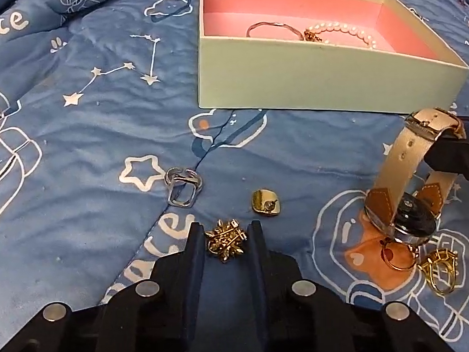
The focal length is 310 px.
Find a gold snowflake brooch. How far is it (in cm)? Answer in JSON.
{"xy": [226, 240], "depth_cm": 12.4}
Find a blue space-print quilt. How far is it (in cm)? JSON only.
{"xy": [28, 124], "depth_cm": 15.1}
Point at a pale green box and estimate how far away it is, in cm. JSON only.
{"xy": [308, 83], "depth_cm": 17.7}
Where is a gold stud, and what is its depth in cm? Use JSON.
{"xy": [267, 202], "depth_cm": 14.1}
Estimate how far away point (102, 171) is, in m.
0.142
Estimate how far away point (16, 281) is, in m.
0.096
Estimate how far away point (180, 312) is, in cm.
7.3
